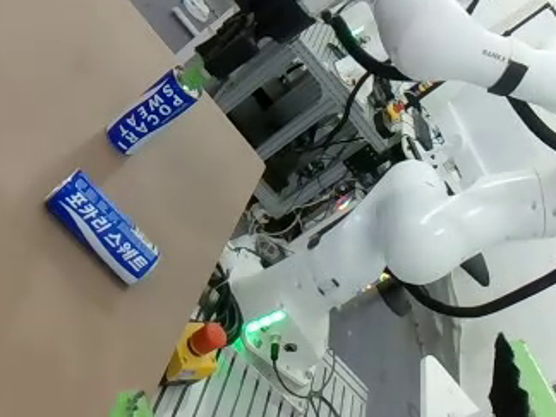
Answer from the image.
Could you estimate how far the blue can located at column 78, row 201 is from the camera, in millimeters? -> The depth of the blue can located at column 78, row 201 is 620 millimeters.
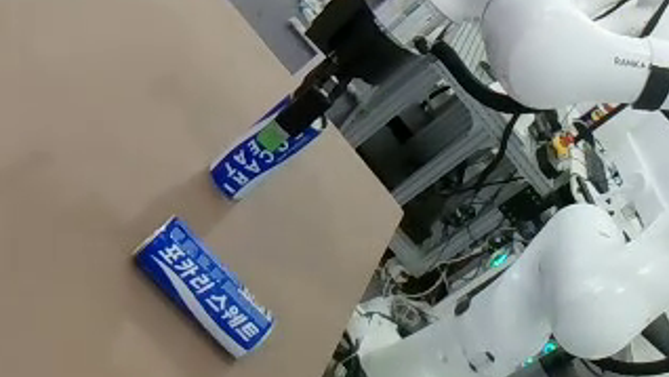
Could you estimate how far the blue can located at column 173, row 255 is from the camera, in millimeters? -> The depth of the blue can located at column 173, row 255 is 620 millimeters.
